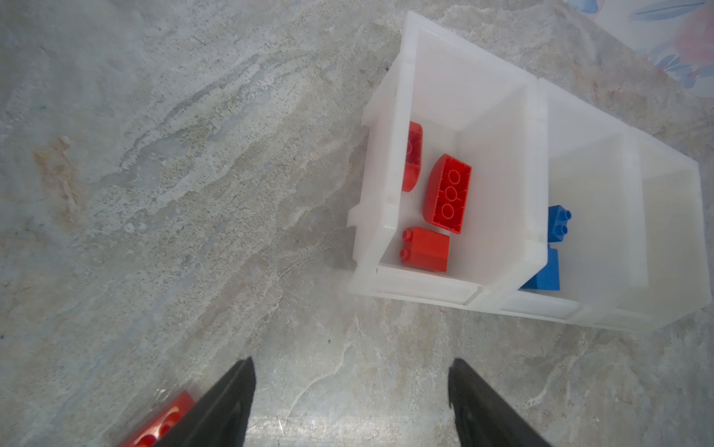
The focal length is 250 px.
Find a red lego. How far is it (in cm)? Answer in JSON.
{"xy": [447, 190], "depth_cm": 23.5}
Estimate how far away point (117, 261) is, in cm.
16.7
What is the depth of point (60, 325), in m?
0.154
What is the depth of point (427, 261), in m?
0.221
